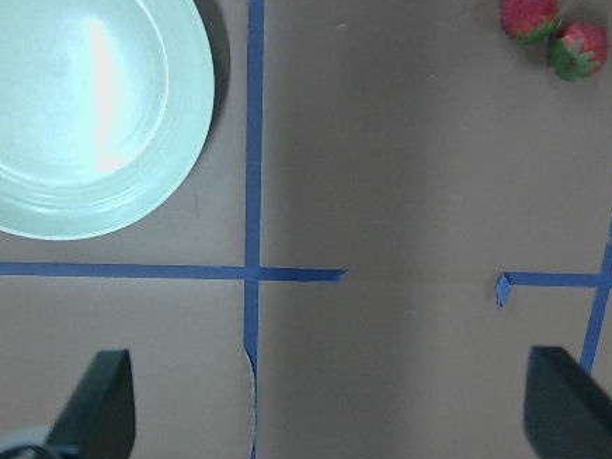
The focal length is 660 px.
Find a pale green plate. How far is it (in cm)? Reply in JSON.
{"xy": [37, 49], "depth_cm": 38.7}
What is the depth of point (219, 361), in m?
0.469
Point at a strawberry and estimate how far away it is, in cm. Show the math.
Pixel: (529, 10)
Edges: (500, 10), (557, 10)
Span in pixels = 557 − 500 = 57 px
Physical span ≈ 3.0 cm
Distance = focal length × physical span ÷ span in pixels = 660 × 3.0 ÷ 57 = 34.7 cm
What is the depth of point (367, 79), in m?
0.397
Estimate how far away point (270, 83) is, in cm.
39.8
